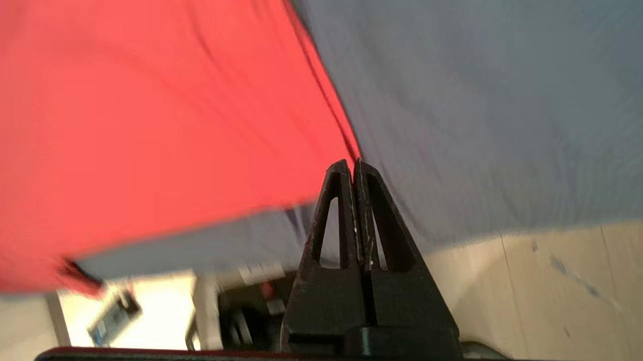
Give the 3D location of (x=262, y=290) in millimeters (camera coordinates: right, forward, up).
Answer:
(-127, 694, -234)

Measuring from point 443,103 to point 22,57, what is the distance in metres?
0.466

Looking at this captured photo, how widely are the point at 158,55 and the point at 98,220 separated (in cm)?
20.1

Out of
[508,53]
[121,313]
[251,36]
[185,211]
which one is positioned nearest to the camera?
[508,53]

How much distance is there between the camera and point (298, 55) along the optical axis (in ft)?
0.869

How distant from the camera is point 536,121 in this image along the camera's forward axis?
0.756ft

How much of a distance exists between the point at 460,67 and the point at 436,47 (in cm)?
2.3

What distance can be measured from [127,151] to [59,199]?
0.427 ft

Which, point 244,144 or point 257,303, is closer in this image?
point 244,144

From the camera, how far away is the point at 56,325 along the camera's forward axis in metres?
1.224

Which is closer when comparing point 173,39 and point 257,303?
point 173,39

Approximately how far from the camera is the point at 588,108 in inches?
8.66

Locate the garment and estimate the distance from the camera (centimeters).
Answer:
(151,125), 31.8 centimeters

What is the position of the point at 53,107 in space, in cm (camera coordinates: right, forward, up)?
(-30.3, 36.4, 8.3)

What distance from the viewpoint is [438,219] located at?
0.277 m

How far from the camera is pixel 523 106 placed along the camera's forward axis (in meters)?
0.230

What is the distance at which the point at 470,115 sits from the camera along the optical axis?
9.46 inches

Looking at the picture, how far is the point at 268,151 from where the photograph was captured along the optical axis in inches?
11.15
